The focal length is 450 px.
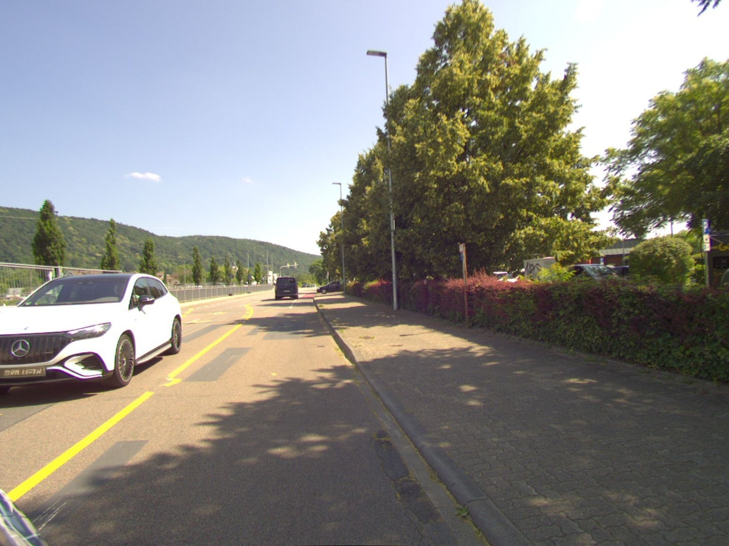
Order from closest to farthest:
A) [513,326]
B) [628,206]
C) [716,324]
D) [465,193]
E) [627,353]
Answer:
[716,324], [627,353], [513,326], [465,193], [628,206]

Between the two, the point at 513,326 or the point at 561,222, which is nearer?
the point at 513,326

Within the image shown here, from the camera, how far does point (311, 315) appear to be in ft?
65.6

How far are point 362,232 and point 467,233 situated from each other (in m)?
14.4

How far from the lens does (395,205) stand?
50.0 ft

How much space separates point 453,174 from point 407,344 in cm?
753

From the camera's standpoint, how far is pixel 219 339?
1185 cm

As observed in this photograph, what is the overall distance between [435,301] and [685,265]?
23.3 ft

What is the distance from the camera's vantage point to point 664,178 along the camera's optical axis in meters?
21.6

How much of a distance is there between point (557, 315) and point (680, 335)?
2353mm

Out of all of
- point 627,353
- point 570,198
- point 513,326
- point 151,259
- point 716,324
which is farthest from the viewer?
point 151,259

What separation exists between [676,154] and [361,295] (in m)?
18.5

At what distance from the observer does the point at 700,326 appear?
5228mm

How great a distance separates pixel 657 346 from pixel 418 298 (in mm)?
10221

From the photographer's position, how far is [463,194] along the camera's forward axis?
15.5m

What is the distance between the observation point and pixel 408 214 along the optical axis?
17336 mm

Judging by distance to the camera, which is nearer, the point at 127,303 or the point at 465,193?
the point at 127,303

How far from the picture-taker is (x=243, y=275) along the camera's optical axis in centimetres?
7341

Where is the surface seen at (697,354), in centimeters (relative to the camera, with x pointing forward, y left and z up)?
(527, -379, -90)

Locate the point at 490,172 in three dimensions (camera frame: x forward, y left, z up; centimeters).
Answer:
(1388, -382, 297)

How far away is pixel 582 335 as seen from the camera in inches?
283

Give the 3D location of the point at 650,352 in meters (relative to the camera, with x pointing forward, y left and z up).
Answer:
(5.91, -3.67, -0.99)

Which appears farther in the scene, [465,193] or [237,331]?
[465,193]
